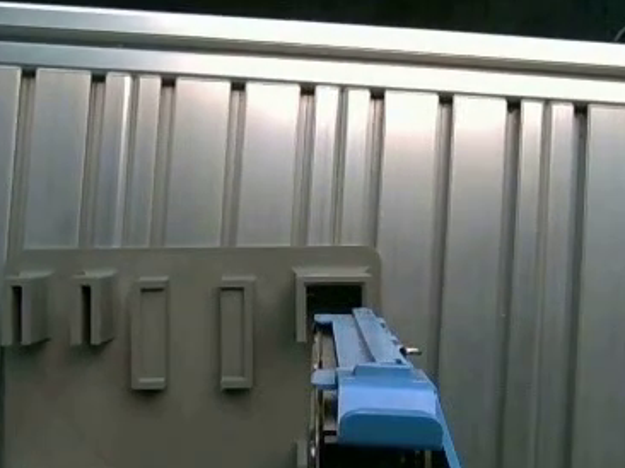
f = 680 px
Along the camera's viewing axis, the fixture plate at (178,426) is 374 millimetres out.
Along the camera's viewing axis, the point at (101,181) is 381 millimetres out.
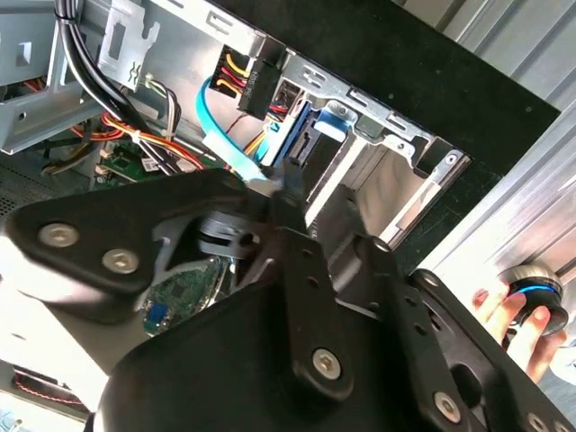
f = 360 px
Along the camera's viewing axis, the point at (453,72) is 150 millimetres out.
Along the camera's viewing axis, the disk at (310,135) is 193 millimetres out.
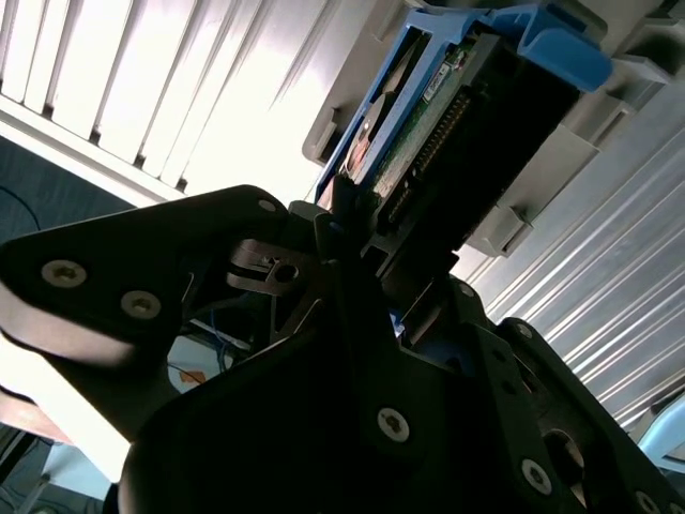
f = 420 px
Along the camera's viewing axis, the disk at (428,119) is 121 millimetres out.
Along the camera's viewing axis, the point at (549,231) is 385 millimetres out.
